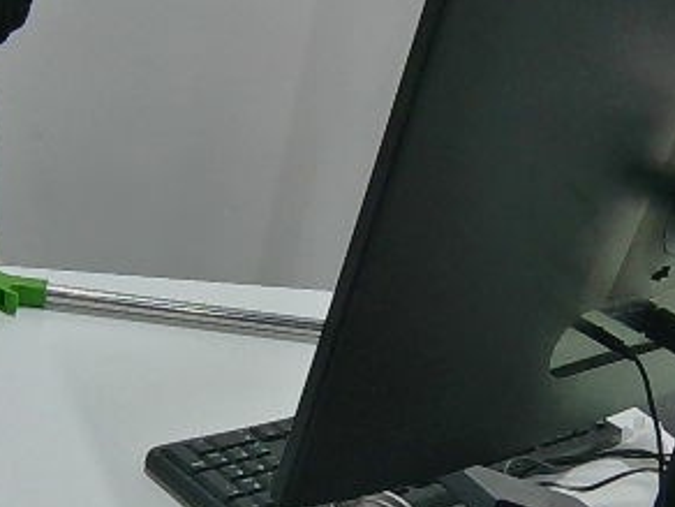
- Which is closer: the surface at x=602, y=454, the surface at x=447, y=288?
1) the surface at x=447, y=288
2) the surface at x=602, y=454
- 1
- For the log: distance between the surface at x=310, y=1 and the surface at x=505, y=248?
1) 316 centimeters
2) 195 centimeters
- 2
- Does the surface at x=505, y=248 lie beyond 100 centimeters of the camera?
1) No
2) Yes
- 1
- Depth to the surface at x=512, y=56, please.
1) 93 centimeters
2) 22 centimeters
3) 190 centimeters
4) 45 centimeters
- 4
- Tell me the distance between the surface at x=602, y=454 and the surface at x=512, y=56.
1) 13 centimeters
2) 57 centimeters
3) 21 centimeters
4) 35 centimeters
- 2
- Length of the straight line joining the surface at x=447, y=288 and the surface at x=114, y=304?
1) 82 centimeters
2) 56 centimeters
3) 39 centimeters
- 2
- What's the camera depth reading for the surface at x=310, y=1?
1) 479 centimeters
2) 338 centimeters
3) 238 centimeters
4) 168 centimeters
- 3
